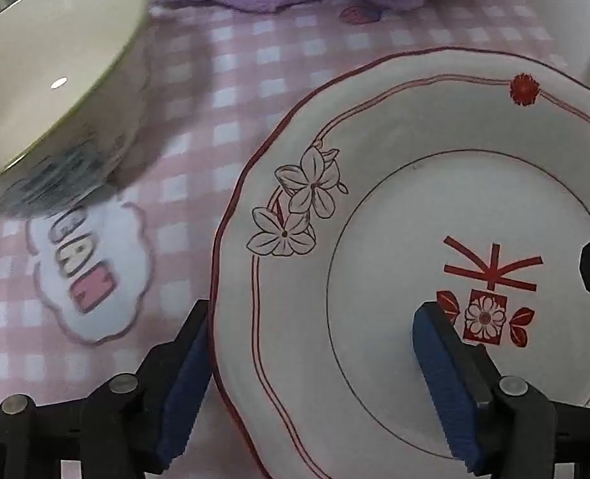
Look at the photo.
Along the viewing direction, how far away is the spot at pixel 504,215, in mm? Approx. 128 millimeters
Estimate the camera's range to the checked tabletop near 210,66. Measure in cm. Approx. 18.8 centimeters
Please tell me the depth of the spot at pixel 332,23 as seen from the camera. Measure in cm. Approx. 19.4 centimeters
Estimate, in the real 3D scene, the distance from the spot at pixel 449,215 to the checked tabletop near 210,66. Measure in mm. Approx. 141 millimeters
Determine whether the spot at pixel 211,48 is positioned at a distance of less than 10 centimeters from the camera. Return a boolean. False
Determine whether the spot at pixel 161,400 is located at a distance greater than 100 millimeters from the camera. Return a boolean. False
